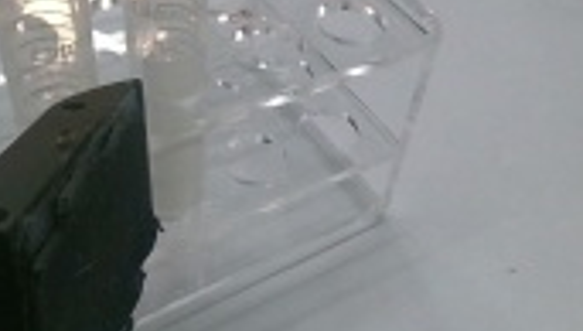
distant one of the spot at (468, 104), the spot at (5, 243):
The spot at (468, 104).
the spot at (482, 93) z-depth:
275 mm.
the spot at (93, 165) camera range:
79 mm.
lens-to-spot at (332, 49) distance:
173 mm.
